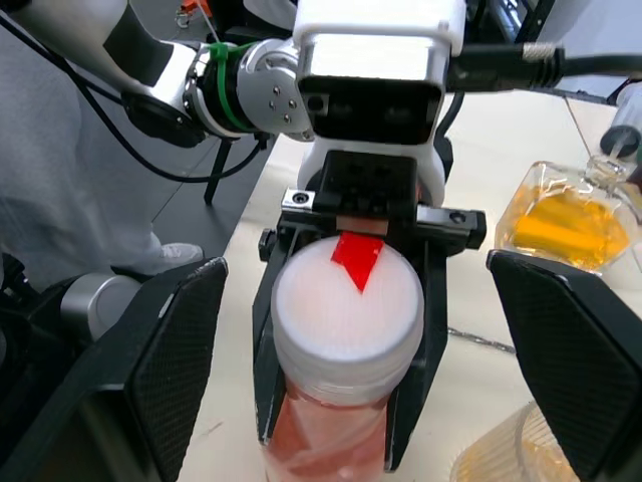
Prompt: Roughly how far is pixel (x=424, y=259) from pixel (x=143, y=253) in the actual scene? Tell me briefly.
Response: The segment joining pixel (x=424, y=259) and pixel (x=143, y=253) has a length of 0.941 meters.

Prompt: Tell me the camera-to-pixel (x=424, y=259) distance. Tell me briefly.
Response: From the lens, pixel (x=424, y=259) is about 0.142 meters away.

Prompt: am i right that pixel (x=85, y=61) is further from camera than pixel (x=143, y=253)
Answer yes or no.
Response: No.

